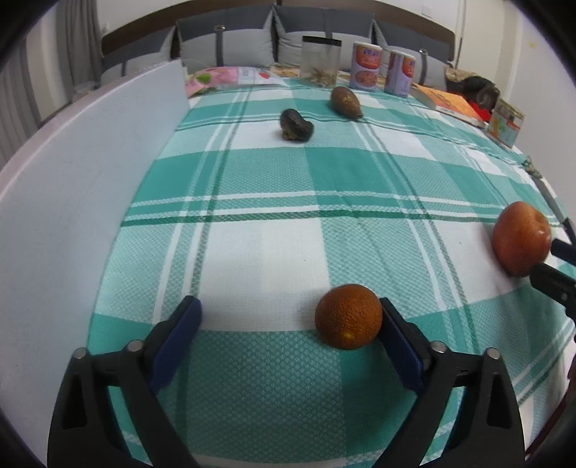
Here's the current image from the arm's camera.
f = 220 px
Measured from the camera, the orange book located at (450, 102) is 15.4 in away.
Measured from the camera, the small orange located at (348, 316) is 3.5 in away.
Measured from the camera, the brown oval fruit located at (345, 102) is 10.2 in away.
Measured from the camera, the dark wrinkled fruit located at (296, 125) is 7.9 in away.
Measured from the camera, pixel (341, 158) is 8.0 in away.
